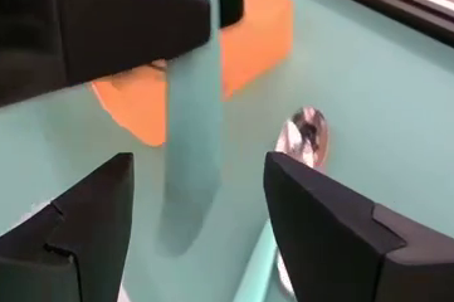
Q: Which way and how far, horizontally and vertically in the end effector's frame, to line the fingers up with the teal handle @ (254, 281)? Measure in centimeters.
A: Right 4.5 centimeters, down 14.7 centimeters
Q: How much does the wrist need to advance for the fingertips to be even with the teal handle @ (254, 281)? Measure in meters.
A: 0.117 meters
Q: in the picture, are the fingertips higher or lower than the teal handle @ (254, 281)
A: Higher
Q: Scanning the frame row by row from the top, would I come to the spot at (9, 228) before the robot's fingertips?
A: No
